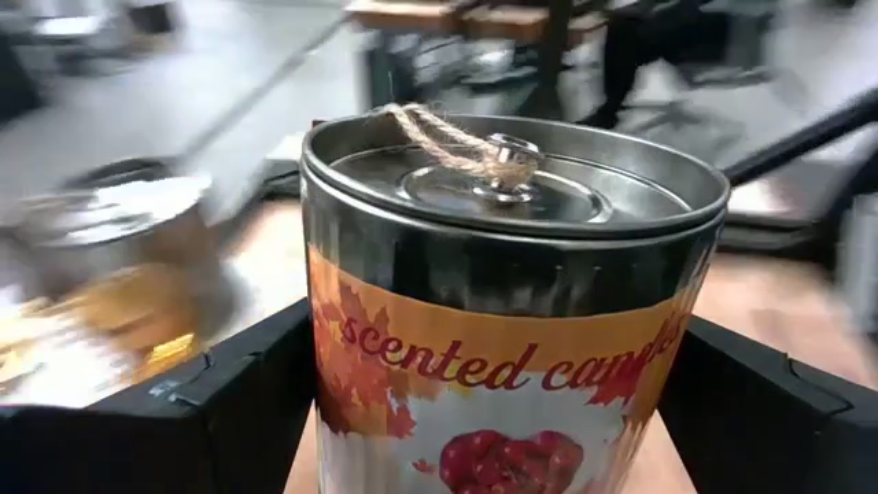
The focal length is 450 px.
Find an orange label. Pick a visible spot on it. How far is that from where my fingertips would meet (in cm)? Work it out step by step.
Where the fingertips would meet: at (483, 328), depth ≈ 11.0 cm
Orange label: at (476, 402), depth ≈ 6.5 cm
Ahead = object depth − fingertip depth = 6.5 − 11.0 = -4.5 cm
Right of the fingertips ≈ -0.5 cm
Down from the fingertips ≈ 0.3 cm
Total distance = √(ahead² + right² + down²) = √((-4.5)² + (-0.5)² + 0.3²) = 4.5 cm
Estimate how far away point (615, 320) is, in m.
0.06
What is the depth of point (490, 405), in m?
0.07
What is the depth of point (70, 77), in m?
2.93
